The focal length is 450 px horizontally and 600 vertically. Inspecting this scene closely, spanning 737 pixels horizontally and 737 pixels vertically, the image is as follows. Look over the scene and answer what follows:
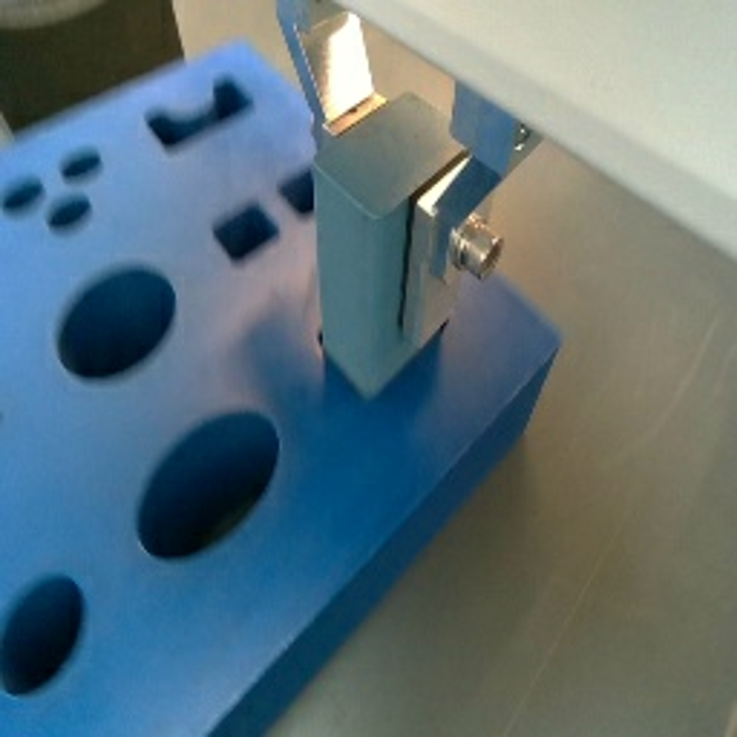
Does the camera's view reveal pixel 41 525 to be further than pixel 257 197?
No

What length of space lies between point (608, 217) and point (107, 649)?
28.8cm

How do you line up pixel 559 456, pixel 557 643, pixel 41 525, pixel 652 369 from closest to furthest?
pixel 41 525, pixel 557 643, pixel 559 456, pixel 652 369

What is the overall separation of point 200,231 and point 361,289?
0.306 ft

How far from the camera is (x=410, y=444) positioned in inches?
5.59

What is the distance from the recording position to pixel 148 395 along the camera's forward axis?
14.9 centimetres

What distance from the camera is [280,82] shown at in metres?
0.240

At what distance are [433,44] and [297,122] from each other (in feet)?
0.527

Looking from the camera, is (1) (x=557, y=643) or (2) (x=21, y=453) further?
(1) (x=557, y=643)

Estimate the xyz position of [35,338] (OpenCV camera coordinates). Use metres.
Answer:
(-0.116, -0.009, 0.159)

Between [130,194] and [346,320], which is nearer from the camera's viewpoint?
[346,320]

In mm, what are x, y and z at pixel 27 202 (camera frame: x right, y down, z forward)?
(-151, -57, 202)

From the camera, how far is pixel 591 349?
22.1 cm

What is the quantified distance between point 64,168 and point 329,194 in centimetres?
15.9

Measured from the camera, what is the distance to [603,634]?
16.1 centimetres

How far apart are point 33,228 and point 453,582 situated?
0.661 feet

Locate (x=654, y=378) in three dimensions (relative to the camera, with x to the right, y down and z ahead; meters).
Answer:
(0.141, 0.002, 0.213)

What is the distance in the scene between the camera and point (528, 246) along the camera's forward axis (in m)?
0.254

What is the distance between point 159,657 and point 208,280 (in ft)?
0.330

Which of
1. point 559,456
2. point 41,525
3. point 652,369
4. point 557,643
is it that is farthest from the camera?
point 652,369

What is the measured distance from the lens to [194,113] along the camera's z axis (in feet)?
0.749

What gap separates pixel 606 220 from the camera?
0.866 feet

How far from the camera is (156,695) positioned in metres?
0.109
